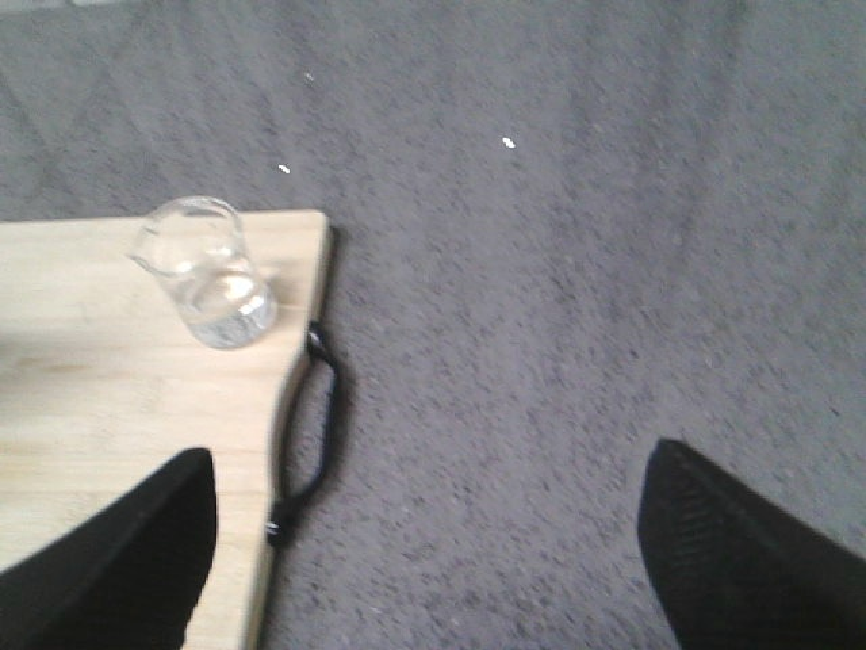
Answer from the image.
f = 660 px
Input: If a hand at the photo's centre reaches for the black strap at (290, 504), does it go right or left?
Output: left
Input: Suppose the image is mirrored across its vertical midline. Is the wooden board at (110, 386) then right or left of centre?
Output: right
